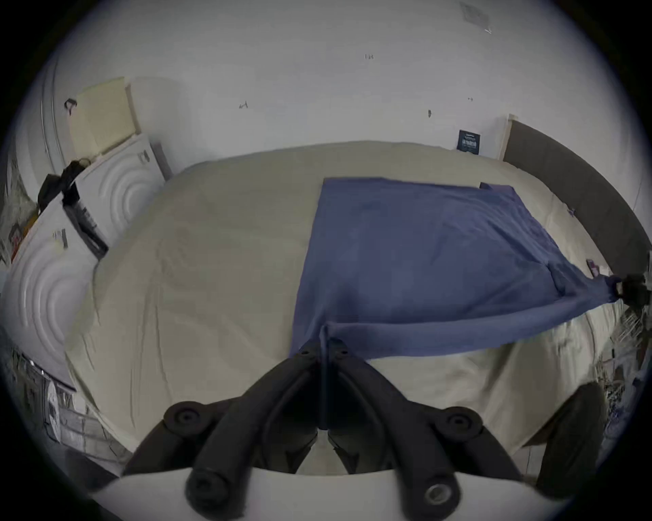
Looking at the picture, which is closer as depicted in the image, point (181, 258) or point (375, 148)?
point (181, 258)

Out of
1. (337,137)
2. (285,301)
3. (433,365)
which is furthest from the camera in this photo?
(337,137)

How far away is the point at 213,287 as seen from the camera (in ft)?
0.889

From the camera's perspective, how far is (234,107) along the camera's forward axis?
2.322 ft

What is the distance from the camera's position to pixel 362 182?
42.3cm

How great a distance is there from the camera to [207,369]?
0.189m

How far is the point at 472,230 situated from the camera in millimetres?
291

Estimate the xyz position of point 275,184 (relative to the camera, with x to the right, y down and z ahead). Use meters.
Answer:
(-0.142, -0.214, 0.496)

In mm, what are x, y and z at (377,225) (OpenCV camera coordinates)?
(87, -61, 316)

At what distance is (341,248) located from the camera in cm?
28.9

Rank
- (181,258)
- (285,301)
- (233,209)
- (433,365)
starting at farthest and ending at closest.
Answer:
(233,209) > (181,258) > (285,301) > (433,365)

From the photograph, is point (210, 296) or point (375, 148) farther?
point (375, 148)

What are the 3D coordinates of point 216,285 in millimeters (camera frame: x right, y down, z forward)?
(-174, 39, 273)

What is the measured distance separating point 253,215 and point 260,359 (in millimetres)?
299

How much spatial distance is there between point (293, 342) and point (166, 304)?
0.242 metres

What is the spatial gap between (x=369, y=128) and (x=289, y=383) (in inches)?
42.89

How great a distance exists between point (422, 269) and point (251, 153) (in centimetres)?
102.6

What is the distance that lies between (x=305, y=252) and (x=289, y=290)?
0.241ft

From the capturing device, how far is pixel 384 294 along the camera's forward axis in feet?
0.758

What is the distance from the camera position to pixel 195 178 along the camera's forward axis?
67.5cm

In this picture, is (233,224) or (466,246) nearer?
(466,246)

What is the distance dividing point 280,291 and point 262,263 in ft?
0.214

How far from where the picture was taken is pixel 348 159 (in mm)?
610
